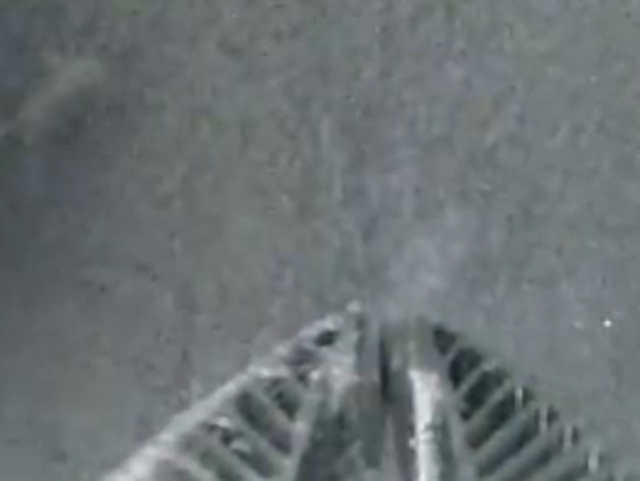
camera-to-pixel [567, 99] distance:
19.2 cm
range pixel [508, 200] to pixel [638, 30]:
3.8 cm
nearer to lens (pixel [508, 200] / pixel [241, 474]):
Pixel [241, 474]
